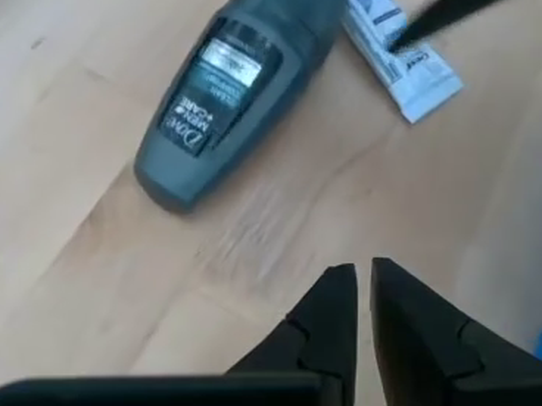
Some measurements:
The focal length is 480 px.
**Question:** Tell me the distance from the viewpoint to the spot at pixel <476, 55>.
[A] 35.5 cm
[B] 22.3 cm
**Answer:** [B]

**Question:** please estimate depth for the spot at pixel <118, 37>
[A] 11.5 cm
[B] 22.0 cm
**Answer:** [B]

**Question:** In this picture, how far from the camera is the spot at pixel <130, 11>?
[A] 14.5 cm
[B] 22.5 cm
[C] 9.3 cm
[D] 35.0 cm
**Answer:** [B]

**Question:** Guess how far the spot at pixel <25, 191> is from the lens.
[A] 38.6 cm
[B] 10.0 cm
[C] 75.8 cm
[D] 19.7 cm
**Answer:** [D]

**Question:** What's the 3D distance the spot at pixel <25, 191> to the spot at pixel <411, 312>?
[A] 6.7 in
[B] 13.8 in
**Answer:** [A]

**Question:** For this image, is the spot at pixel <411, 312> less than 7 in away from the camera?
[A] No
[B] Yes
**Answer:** [B]

